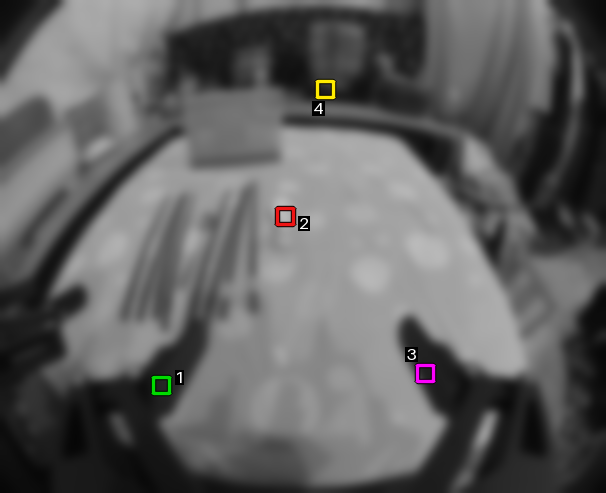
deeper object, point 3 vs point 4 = point 4
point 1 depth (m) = 0.06
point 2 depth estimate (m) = 0.31
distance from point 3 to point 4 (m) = 0.99
